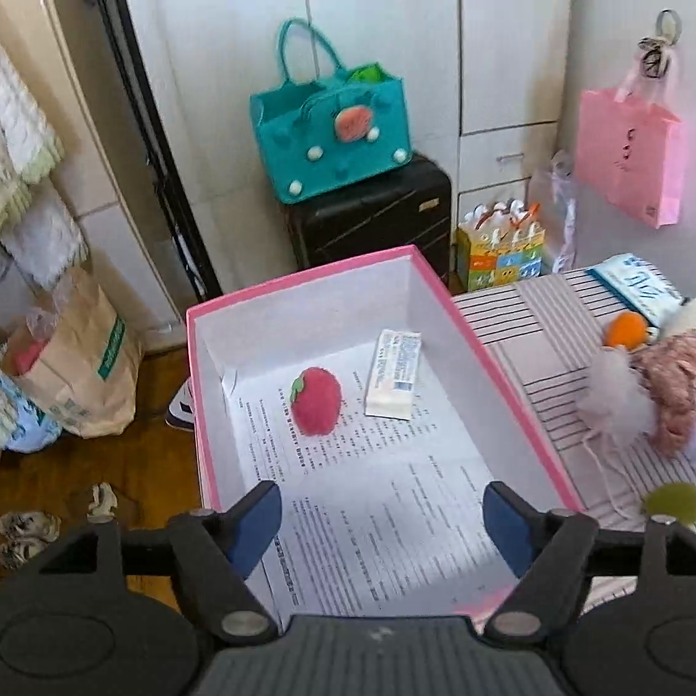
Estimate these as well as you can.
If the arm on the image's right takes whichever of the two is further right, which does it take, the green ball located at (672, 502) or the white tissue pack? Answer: the green ball
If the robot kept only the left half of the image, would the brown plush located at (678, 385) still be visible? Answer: no
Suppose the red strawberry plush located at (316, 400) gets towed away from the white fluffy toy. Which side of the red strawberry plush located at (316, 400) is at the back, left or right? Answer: right
